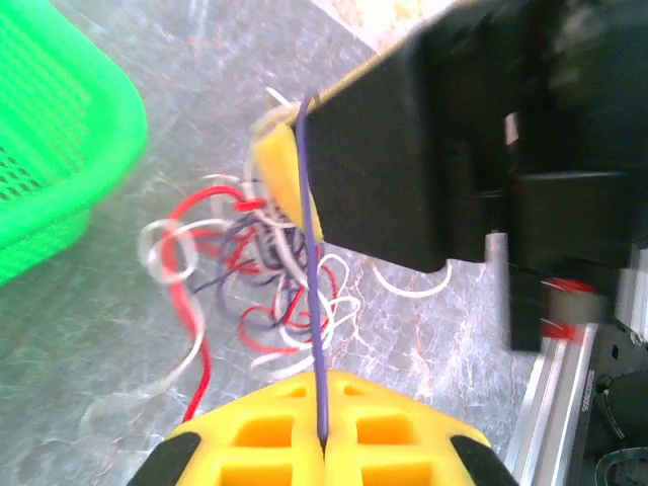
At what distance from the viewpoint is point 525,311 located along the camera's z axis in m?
0.081

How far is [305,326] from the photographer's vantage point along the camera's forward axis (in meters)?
0.283

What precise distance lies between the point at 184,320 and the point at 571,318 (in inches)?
9.00

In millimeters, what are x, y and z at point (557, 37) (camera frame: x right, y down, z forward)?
(41, -36, 68)

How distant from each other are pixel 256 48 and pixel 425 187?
398 millimetres

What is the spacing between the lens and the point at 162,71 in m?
0.360

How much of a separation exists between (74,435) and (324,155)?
20.8cm

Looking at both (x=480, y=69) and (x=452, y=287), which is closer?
(x=480, y=69)

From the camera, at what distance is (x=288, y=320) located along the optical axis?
28.0 centimetres

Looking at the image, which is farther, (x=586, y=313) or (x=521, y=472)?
(x=521, y=472)

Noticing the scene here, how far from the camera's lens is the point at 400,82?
8.4 cm

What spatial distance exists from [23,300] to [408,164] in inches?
9.57

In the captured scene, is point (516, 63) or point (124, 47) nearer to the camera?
point (516, 63)

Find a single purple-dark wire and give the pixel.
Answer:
(316, 334)

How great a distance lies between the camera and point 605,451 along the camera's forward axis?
312 mm

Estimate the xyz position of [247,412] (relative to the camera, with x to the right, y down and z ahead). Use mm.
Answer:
(-13, 30, 72)

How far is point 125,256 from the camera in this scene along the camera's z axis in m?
0.264

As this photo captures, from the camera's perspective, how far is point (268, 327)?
0.902ft
